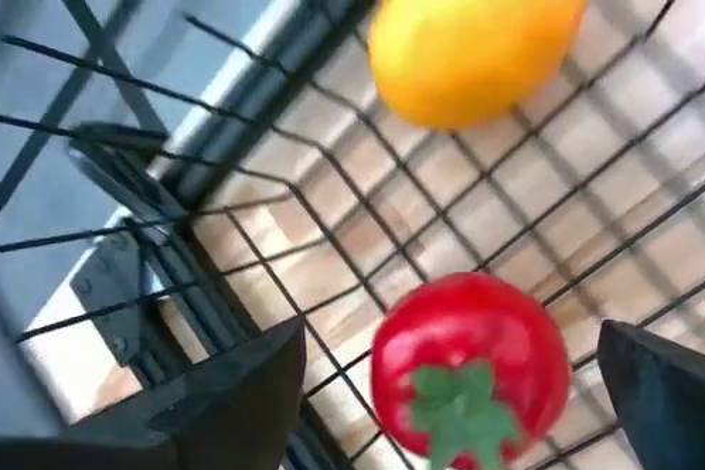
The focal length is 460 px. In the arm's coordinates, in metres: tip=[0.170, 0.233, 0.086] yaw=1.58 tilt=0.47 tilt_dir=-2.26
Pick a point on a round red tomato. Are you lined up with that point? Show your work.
Round red tomato: at (472, 371)
Going straight down, the gripper lands at: (488, 313)
Gap right in the picture ≈ -0.003 m
Gap up in the picture ≈ -0.017 m
Picture right, in the arm's axes = (cos(yaw), sin(yaw)) = (cos(1.58), sin(1.58)) = (-0.009, 1.000)
Picture up, in the arm's axes = (-sin(yaw), cos(yaw)) = (-1.000, -0.009)
Move = gap right * picture right + gap up * picture up = -0.003 * (-0.009, 1.000) + (-0.017) * (-1.000, -0.009) = (0.017, -0.003) m
New position = tip + move = (0.170, 0.233) + (0.017, -0.003) = (0.187, 0.230) m
Distance to move = sqrt(0.017^2 + (-0.003)^2) = 0.017 m
Lined up (within 0.02 m)? 0.017 < 0.02, so yes
